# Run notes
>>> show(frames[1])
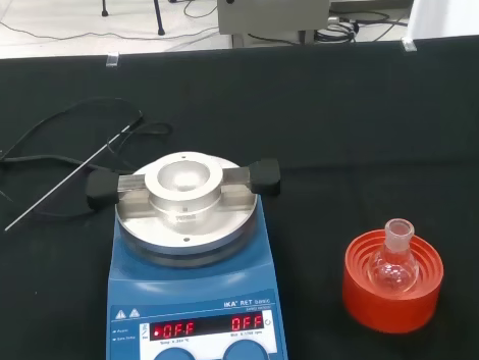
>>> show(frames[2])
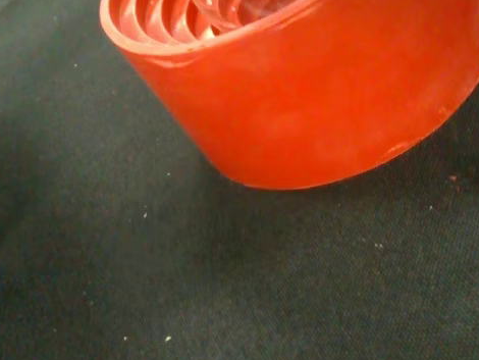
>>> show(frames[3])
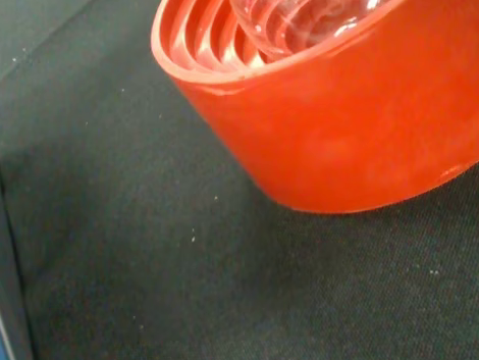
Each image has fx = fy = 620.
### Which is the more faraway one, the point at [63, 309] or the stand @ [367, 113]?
point at [63, 309]

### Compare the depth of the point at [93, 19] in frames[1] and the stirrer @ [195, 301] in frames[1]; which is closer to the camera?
stirrer @ [195, 301] in frames[1]

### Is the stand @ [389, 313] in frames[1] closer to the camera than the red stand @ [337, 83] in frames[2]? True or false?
False

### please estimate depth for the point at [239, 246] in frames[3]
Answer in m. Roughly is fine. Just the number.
0.17

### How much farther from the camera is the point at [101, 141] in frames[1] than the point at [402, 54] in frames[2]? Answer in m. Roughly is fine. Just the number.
0.73

